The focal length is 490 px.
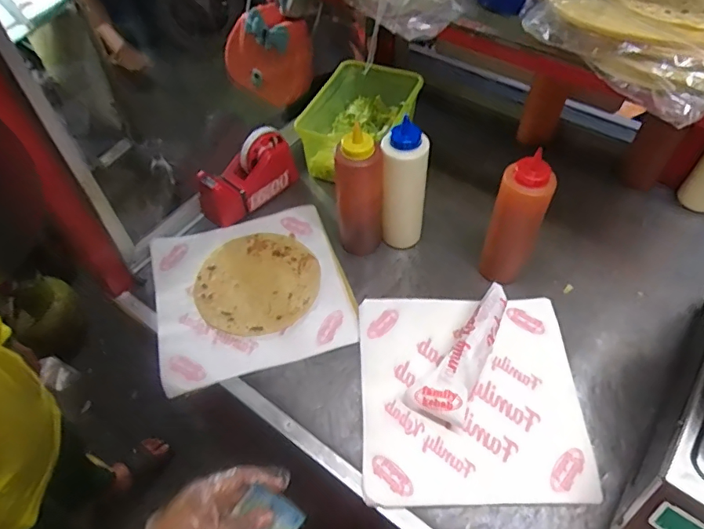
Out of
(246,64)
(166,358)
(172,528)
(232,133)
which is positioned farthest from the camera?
(246,64)

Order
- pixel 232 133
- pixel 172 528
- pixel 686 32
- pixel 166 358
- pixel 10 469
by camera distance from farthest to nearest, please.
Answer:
pixel 232 133 → pixel 10 469 → pixel 166 358 → pixel 172 528 → pixel 686 32

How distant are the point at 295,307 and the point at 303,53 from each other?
70.5 centimetres

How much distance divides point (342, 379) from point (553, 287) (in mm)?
322

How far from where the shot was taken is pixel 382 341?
24.86 inches

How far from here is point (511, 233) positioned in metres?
0.62

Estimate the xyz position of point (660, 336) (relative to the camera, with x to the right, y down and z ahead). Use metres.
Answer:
(0.413, 0.096, 0.652)

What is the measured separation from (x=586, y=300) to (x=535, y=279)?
7.6 cm

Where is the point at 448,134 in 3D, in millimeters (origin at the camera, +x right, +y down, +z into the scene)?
(196, -265, 996)

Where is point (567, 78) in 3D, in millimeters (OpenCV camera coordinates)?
(347, -299, 785)

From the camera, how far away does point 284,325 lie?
65.7 cm

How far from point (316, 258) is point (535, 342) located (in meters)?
0.32

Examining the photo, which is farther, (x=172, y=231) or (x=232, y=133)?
(x=232, y=133)

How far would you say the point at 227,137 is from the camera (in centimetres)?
87.7

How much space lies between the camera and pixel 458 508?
1.687 ft

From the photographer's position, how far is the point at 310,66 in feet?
3.74

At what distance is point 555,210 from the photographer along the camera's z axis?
88.8 cm

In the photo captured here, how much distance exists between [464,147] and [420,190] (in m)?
0.39

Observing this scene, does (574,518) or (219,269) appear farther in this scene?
(219,269)

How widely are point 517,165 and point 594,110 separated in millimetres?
347

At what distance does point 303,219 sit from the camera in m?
0.78

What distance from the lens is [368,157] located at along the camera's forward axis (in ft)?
1.94
